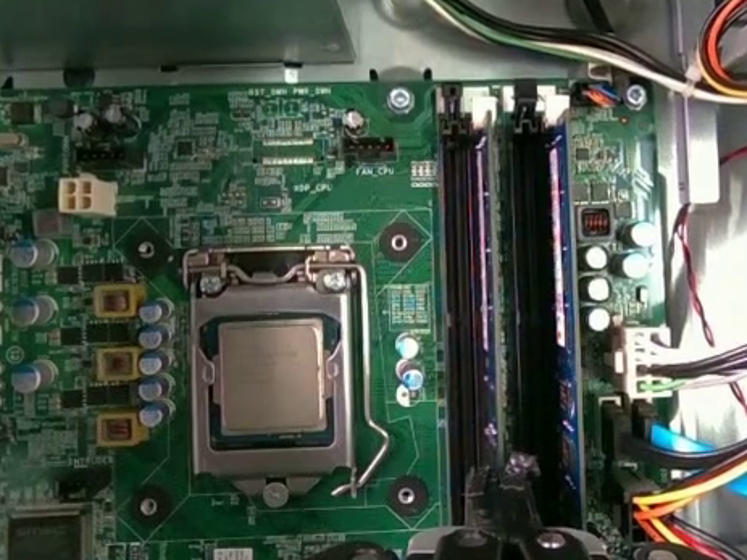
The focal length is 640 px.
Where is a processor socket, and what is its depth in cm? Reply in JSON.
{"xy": [270, 380], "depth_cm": 18.3}
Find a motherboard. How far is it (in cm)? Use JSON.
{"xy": [267, 173], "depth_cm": 19.2}
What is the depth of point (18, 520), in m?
0.182
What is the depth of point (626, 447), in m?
0.168
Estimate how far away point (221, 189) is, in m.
0.191
